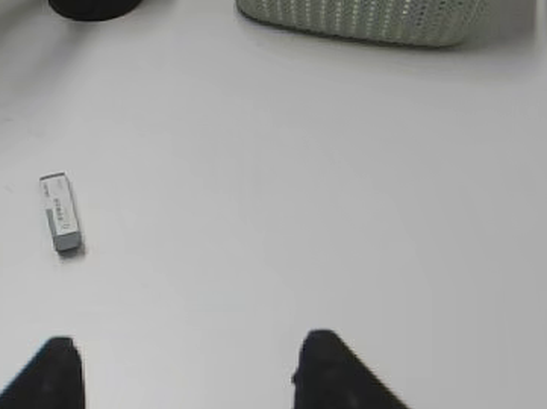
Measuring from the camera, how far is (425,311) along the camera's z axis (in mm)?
372

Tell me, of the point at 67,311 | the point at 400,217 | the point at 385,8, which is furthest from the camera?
the point at 385,8

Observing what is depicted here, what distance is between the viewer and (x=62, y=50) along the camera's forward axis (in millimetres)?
492

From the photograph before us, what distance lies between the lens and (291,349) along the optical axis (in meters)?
0.355

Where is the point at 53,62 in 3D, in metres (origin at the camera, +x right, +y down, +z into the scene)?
(-0.145, -0.094, 0.484)

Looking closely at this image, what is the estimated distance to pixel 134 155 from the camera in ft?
1.423

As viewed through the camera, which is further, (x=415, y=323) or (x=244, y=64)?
(x=244, y=64)

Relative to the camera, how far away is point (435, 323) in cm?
36.8

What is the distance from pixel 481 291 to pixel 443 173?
8.0 centimetres

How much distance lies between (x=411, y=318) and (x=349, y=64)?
0.191 meters

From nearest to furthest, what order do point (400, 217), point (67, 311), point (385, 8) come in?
point (67, 311) < point (400, 217) < point (385, 8)

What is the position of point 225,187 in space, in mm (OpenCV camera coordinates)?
(-27, -10, 421)

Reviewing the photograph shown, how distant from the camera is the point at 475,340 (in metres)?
0.363

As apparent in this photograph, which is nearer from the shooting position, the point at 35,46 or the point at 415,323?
the point at 415,323

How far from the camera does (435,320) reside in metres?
0.369

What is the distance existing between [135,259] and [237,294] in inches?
2.27

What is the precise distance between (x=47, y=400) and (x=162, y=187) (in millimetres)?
331

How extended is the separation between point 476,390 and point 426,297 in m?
0.052

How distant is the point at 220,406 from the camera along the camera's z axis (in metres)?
0.334

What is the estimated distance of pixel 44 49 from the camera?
0.493 metres

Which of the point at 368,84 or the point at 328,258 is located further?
the point at 368,84

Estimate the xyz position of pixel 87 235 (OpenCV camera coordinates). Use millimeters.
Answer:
(-101, 17, 394)

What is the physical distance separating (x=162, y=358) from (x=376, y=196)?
0.152 meters
